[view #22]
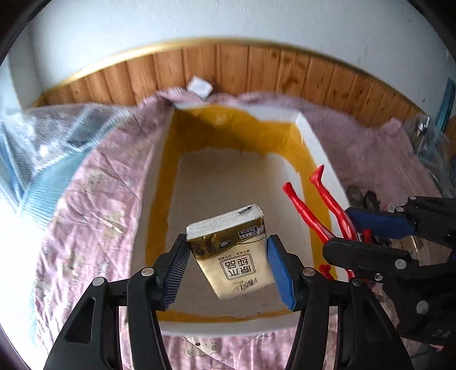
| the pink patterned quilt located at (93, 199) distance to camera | 0.283 m |
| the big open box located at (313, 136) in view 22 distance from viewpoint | 0.230 m |
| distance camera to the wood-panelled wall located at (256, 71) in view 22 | 0.420 m |
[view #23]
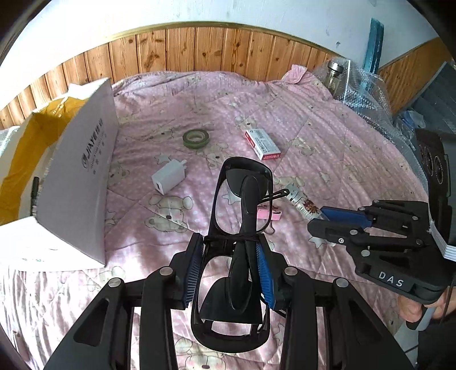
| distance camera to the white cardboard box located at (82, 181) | 0.148 m |
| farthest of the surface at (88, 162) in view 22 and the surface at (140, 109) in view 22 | the surface at (140, 109) in view 22 |
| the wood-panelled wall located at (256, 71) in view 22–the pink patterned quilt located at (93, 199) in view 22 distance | 0.535 m |
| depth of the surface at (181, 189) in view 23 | 0.238 m |
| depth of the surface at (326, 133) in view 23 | 0.386 m |
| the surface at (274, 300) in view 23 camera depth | 0.066 m |
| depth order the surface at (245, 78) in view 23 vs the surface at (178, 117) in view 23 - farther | the surface at (245, 78) in view 23 |
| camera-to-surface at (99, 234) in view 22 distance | 0.257 m |
